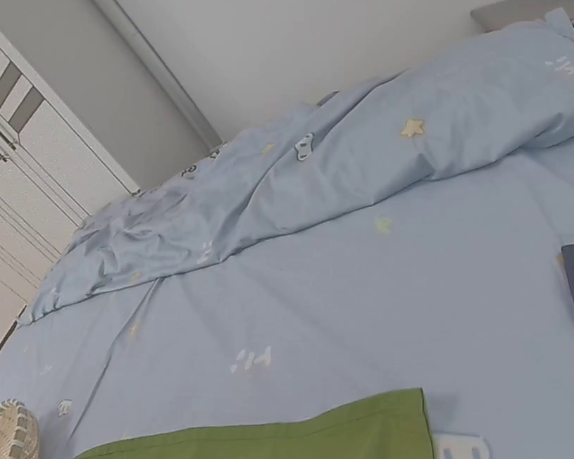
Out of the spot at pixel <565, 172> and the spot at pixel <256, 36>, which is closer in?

The spot at pixel <565, 172>

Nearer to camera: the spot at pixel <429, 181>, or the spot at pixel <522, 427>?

The spot at pixel <522, 427>

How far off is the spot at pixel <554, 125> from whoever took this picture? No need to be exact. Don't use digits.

Thirty-nine centimetres

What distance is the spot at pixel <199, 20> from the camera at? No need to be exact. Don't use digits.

One hundred forty centimetres

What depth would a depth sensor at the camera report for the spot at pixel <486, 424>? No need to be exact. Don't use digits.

Twenty-one centimetres

